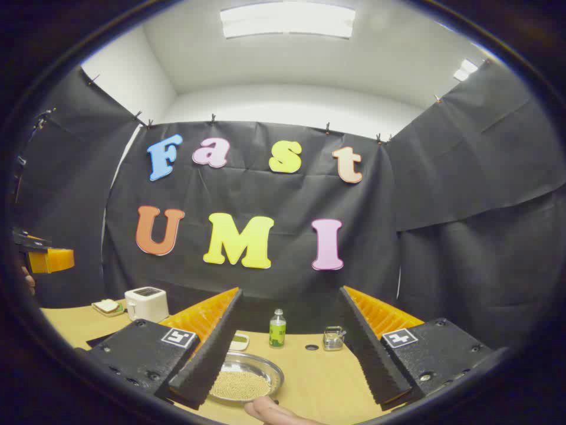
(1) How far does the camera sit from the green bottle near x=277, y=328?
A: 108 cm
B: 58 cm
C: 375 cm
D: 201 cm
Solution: B
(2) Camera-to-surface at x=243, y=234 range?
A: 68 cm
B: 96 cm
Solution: B
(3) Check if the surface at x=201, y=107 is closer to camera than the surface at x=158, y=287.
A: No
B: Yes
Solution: A
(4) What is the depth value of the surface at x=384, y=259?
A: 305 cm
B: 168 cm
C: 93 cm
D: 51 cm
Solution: C
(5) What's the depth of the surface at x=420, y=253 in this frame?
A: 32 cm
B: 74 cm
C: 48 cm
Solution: B
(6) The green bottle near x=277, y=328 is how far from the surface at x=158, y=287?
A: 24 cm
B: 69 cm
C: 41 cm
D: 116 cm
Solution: B
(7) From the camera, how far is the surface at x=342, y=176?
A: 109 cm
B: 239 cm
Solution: A
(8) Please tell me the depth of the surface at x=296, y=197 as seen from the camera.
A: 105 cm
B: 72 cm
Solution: A
